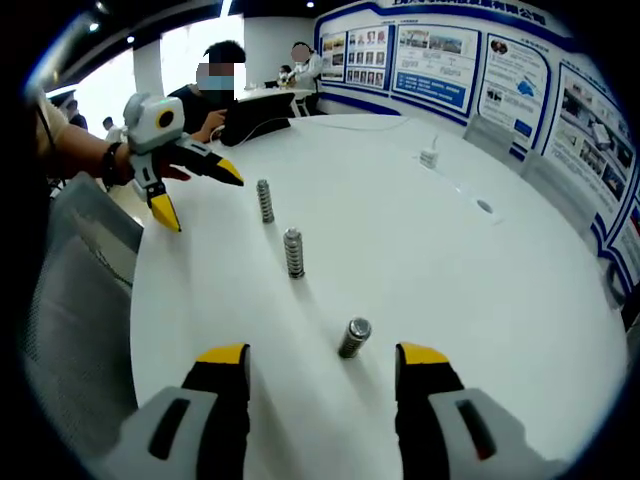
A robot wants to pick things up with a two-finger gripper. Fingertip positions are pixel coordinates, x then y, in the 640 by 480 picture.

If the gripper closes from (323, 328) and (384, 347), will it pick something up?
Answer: Yes

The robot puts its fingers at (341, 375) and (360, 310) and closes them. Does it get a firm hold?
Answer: Yes

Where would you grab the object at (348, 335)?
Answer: [[330, 330], [375, 352]]

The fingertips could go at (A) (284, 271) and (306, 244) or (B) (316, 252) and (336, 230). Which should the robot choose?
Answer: A

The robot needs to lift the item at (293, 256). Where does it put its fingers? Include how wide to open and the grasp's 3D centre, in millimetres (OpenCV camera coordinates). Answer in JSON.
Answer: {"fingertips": [[279, 254], [311, 258]], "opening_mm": 30, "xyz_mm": [-26, 9, 194]}

